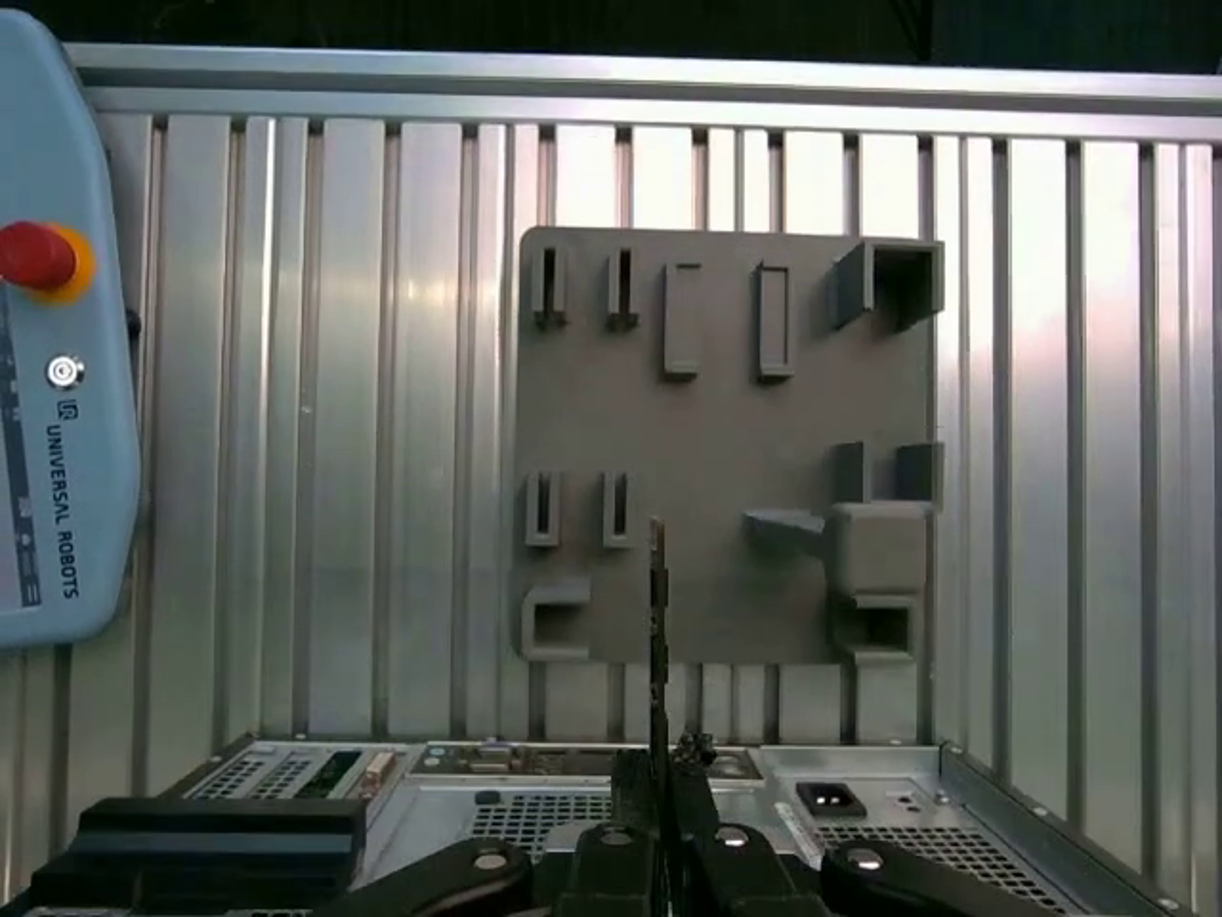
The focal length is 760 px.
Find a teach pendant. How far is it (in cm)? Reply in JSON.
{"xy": [58, 325], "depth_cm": 34.0}
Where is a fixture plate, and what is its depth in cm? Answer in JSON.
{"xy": [726, 440], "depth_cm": 37.6}
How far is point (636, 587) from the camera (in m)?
0.38
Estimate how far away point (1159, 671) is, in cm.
38.8
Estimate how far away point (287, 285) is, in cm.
37.9
